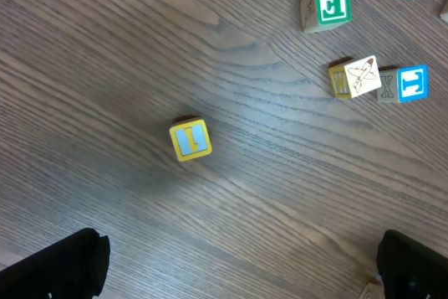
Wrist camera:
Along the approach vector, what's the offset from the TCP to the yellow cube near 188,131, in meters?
Around 0.136 m forward.
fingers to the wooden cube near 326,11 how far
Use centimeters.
Approximately 21.0 cm.
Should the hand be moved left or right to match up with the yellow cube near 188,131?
It's left for the yellow cube near 188,131.
